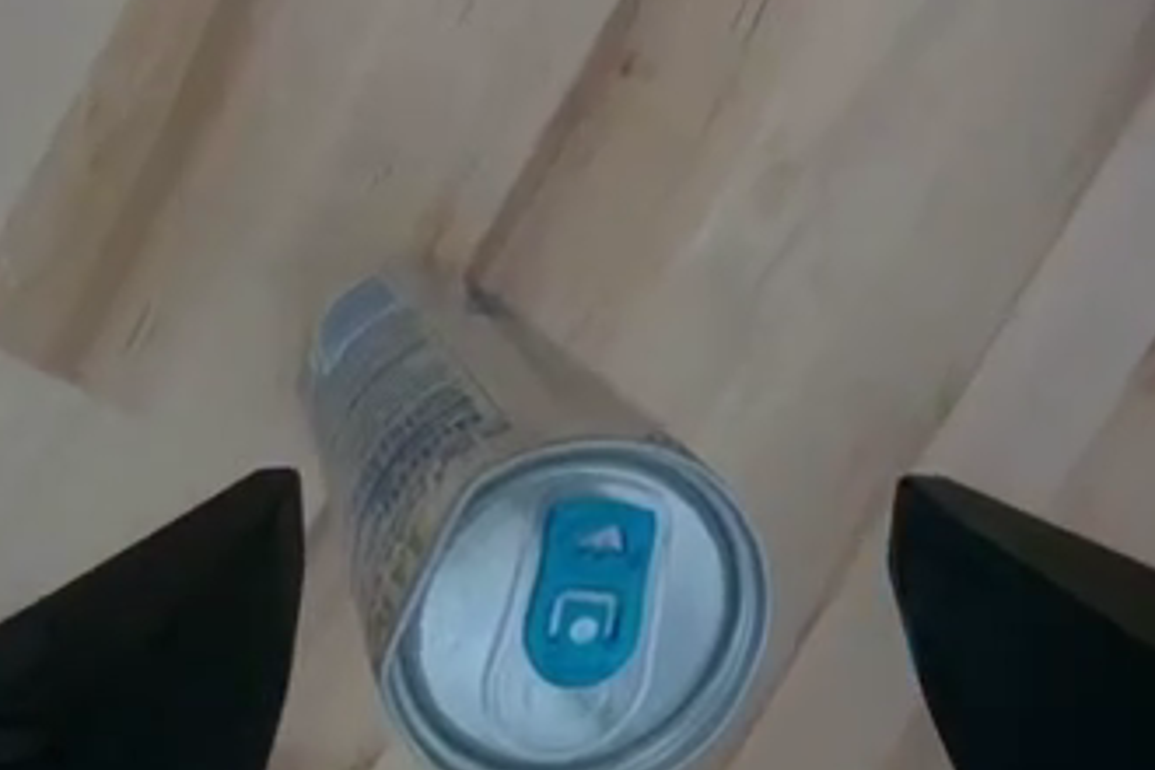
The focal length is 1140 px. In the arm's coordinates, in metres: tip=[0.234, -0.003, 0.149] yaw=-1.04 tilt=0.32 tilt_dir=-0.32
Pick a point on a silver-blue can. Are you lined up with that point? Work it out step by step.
Silver-blue can: at (533, 579)
Going straight down, the gripper lands at: (545, 461)
Gap right in the picture ≈ -0.001 m
Gap up in the picture ≈ -0.014 m
Picture right, in the arm's axes = (cos(yaw), sin(yaw)) = (cos(-1.04), sin(-1.04)) = (0.506, -0.862)
Picture up, in the arm's axes = (-sin(yaw), cos(yaw)) = (0.862, 0.506)
Move = gap right · picture right + gap up · picture up = -0.001 · (0.506, -0.862) + (-0.014) · (0.862, 0.506) = (-0.013, -0.006) m
New position = tip + move = (0.234, -0.003) + (-0.013, -0.006) = (0.221, -0.009) m
Length of the move = √((-0.013)² + (-0.006)²) = 0.014 m
Lined up (within 0.02 m)? 0.014 < 0.02, so yes
